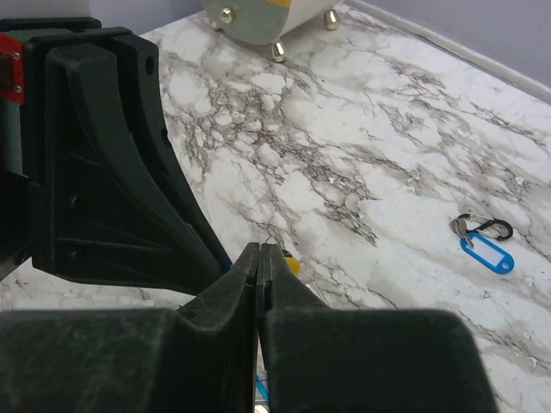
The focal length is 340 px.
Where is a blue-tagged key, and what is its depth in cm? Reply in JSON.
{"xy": [485, 251], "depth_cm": 31.8}
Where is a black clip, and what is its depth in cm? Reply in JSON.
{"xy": [486, 223], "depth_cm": 33.1}
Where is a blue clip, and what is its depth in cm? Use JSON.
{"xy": [505, 266], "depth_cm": 30.9}
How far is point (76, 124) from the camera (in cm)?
12.0
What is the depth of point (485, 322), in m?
0.284
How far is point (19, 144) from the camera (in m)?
0.115
